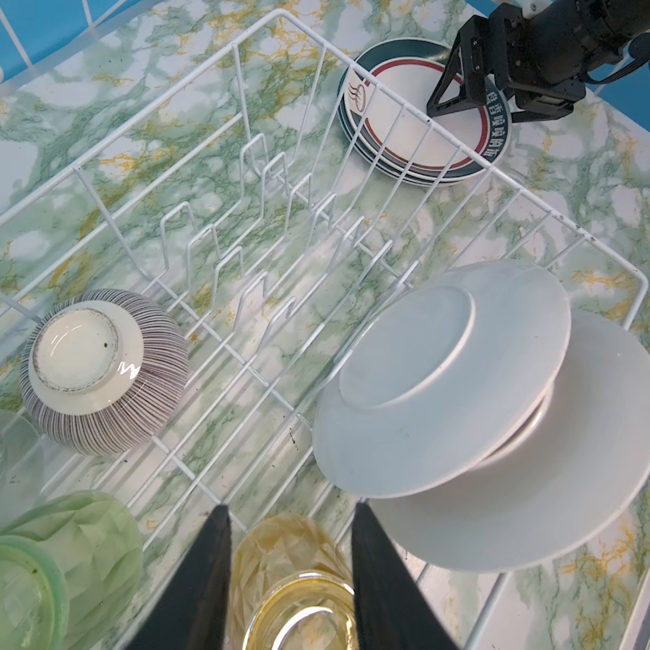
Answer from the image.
Turning the image 90 degrees clockwise, in which half would the green tumbler located at x=56, y=565 land, top or bottom?
(a) top
(b) bottom
a

Of the amber tumbler located at x=296, y=576 or the green tumbler located at x=56, y=565, which would a right-moving sweep hit last?
(a) the green tumbler
(b) the amber tumbler
b

In a 1x2 grid whose cells are indexed by increasing x, which cell contains the bowl located at x=103, y=369, column 1 or column 0?
(a) column 1
(b) column 0
b

